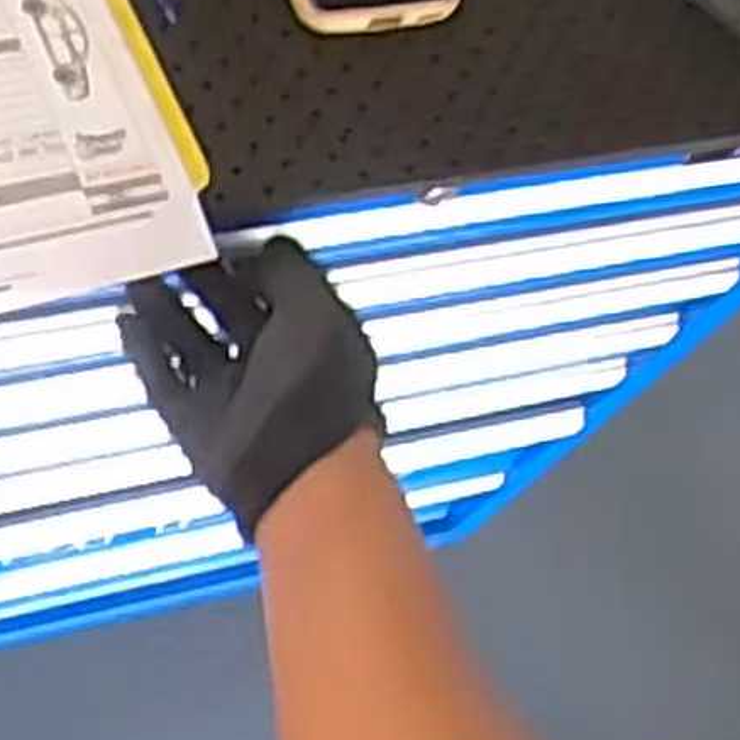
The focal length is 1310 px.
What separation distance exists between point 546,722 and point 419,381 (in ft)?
2.948

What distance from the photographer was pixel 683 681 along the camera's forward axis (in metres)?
1.724

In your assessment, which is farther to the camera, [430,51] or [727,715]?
[727,715]

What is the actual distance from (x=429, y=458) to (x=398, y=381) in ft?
0.602

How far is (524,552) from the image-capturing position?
179.8 cm

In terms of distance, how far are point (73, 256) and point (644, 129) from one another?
291 millimetres

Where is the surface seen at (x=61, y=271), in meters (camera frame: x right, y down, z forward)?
(-0.122, -0.039, 0.513)

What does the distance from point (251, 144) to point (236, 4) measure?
76 mm

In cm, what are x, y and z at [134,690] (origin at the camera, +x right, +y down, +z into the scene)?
(-24.2, 33.1, 132.7)

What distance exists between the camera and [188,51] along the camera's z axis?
584 millimetres

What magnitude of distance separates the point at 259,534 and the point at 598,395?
63.2 cm

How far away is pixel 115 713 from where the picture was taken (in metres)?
1.325

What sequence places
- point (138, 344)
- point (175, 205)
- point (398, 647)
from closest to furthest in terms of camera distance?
point (398, 647) < point (175, 205) < point (138, 344)

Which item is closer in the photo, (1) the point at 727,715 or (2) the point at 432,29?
(2) the point at 432,29

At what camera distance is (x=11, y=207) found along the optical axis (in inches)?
20.15

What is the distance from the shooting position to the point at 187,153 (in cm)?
55.9

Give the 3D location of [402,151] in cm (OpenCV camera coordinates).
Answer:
(1.4, -10.0, 60.5)

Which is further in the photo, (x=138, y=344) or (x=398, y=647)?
(x=138, y=344)

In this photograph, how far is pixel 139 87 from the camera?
1.848ft

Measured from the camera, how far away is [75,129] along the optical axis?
1.777 ft

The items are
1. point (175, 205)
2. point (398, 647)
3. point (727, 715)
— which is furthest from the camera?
point (727, 715)

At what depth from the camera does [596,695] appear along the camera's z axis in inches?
69.80

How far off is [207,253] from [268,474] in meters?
0.100
